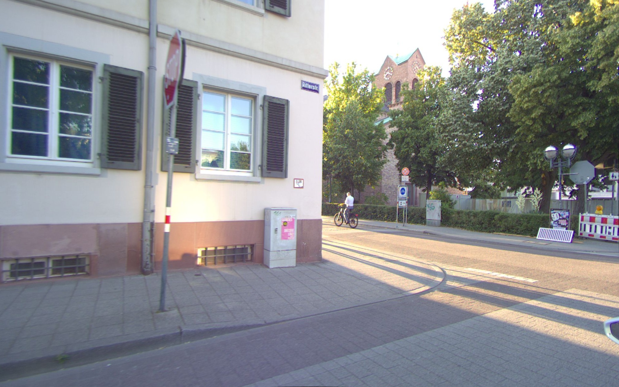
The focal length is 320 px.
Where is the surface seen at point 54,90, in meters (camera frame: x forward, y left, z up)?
(5.04, 4.10, 1.61)

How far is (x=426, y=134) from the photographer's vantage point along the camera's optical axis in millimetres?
39011

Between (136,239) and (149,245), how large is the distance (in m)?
0.23

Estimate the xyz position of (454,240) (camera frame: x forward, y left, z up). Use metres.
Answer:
(10.94, -4.90, -1.48)

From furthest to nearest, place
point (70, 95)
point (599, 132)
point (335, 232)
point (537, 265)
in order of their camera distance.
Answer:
point (599, 132) → point (335, 232) → point (537, 265) → point (70, 95)

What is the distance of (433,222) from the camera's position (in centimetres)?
1781

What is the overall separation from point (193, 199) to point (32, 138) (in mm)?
2610

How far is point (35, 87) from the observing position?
5.30 metres

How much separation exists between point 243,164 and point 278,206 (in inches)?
52.4

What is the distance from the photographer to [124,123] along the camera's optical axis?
17.3ft

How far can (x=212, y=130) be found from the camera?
6.71 m

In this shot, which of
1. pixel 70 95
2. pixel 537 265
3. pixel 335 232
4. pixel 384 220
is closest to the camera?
pixel 70 95

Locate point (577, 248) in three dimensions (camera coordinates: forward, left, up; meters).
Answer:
(10.21, -8.54, -1.61)

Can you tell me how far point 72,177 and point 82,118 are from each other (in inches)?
52.0

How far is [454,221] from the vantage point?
1716 cm

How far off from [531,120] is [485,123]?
3.30 m

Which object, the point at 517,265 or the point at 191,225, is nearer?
the point at 191,225

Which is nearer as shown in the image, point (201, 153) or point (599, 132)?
point (201, 153)

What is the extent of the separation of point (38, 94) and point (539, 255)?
11628mm

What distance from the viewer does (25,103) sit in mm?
4834

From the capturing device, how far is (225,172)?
20.2 ft

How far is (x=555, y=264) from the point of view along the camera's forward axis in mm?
7187
